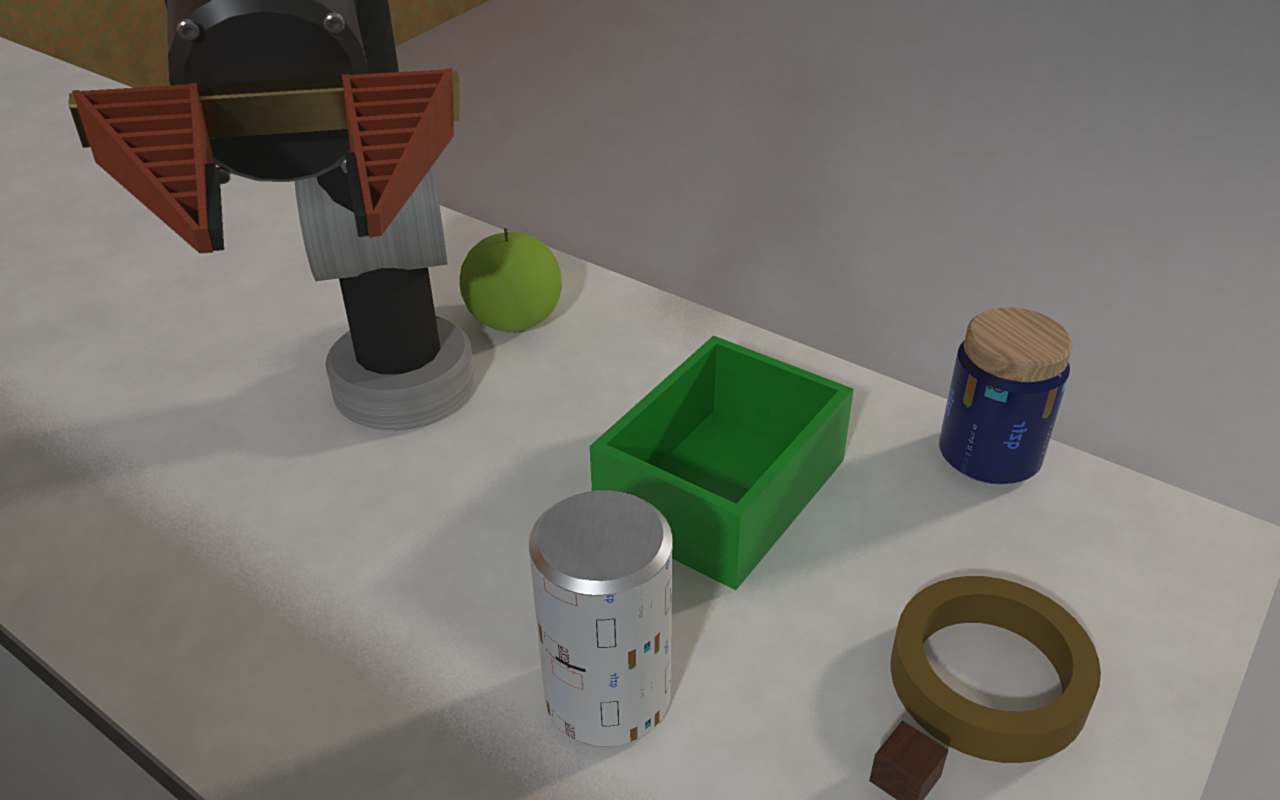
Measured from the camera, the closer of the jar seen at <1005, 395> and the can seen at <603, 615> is the can.
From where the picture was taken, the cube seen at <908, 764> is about 20 inches away.
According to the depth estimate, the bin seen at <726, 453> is 28 inches from the camera.
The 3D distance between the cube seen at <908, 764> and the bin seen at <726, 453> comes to 10 inches.
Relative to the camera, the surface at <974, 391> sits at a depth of 26 inches.
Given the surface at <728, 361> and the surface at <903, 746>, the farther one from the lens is the surface at <728, 361>.
